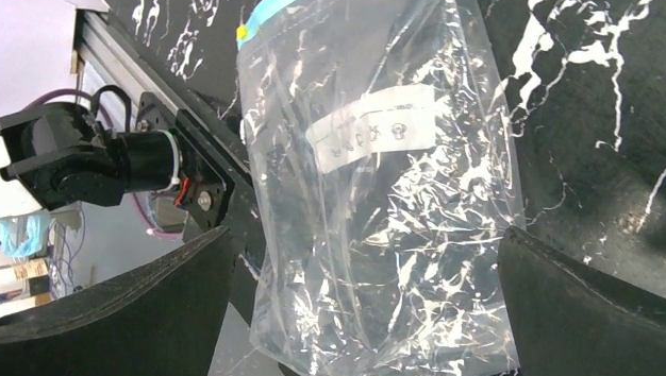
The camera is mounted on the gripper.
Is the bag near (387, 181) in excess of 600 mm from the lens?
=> No
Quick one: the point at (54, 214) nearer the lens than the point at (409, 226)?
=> No
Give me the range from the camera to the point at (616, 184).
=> About 209 mm
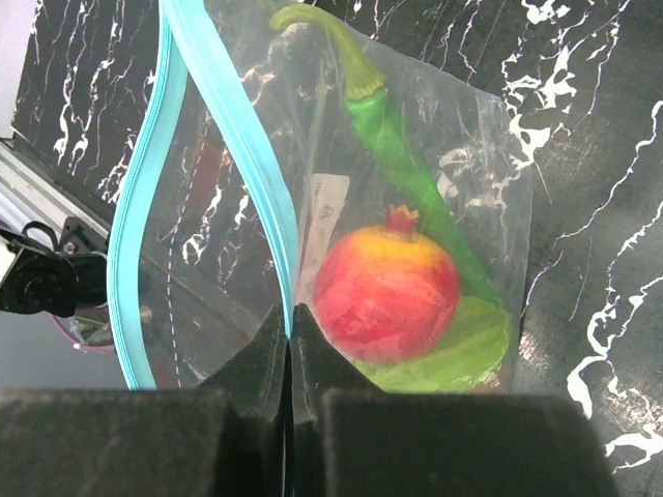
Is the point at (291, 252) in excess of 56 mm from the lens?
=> Yes
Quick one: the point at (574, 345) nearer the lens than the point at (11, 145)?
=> Yes
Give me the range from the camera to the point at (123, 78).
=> About 487 mm
